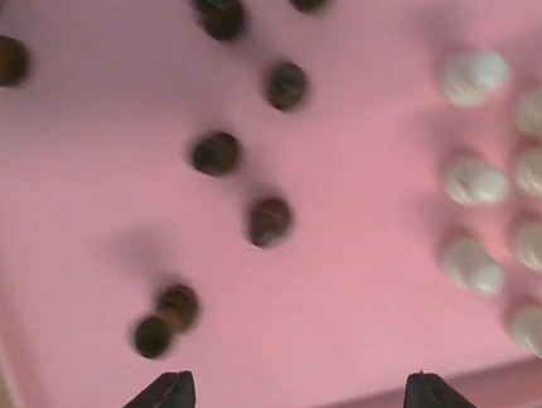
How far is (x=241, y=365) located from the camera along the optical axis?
0.586 feet

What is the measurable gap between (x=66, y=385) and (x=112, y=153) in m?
0.089

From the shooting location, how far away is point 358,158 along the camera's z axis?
0.549ft

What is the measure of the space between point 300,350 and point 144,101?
103 mm

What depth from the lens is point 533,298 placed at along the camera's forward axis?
0.544 ft

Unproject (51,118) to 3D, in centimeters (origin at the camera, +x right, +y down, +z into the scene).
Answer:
(-7.6, -3.0, 17.6)

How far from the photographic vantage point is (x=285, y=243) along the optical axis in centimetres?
17.3

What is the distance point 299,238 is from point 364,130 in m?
0.043

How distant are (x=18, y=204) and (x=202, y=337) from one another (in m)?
0.081

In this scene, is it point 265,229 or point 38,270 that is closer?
point 265,229

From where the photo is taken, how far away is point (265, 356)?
6.98 inches

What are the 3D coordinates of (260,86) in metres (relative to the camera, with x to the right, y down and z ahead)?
(-0.003, -0.039, 0.168)

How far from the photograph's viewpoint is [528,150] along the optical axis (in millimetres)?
159

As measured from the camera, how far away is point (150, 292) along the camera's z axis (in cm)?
17.9

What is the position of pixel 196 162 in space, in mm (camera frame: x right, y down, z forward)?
(-22, -12, 148)

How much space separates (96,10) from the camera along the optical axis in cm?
17.0

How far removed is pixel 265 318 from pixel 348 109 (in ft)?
0.258

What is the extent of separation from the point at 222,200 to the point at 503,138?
0.321ft

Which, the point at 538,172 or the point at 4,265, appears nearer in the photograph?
the point at 538,172

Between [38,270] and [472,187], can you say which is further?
[38,270]

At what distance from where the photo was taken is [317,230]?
171 millimetres
